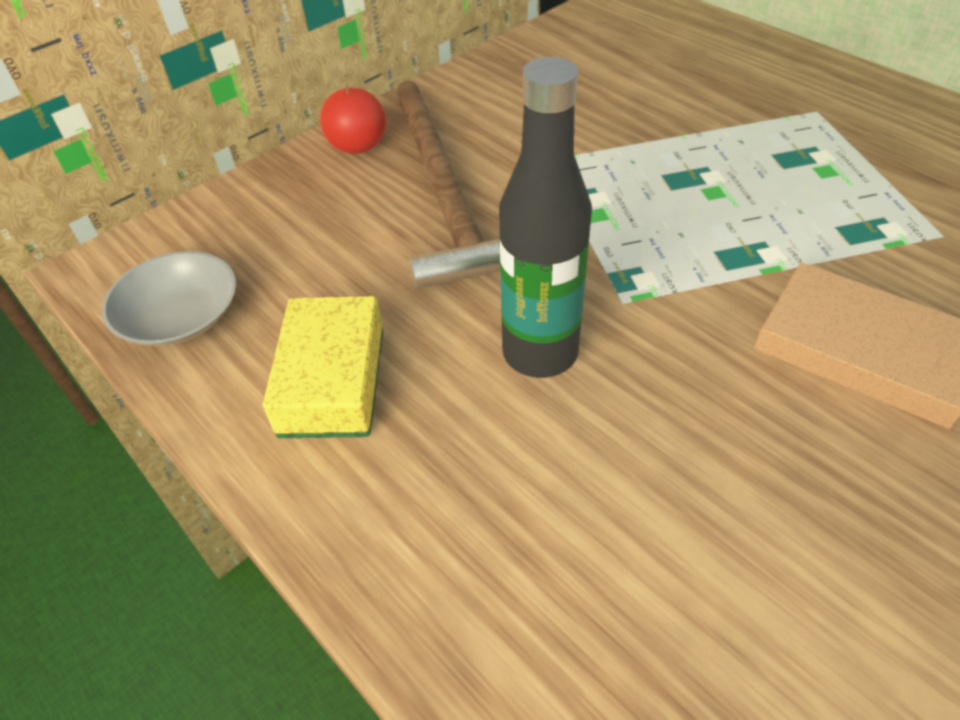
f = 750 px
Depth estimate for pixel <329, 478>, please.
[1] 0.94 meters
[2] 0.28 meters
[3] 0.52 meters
3
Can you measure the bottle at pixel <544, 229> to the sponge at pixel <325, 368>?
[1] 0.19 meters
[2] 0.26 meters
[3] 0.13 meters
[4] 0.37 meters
1
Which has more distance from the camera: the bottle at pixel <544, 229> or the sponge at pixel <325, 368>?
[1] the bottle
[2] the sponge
2
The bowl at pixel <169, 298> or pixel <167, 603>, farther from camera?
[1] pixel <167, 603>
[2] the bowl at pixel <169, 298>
1
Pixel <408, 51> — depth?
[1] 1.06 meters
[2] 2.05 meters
1
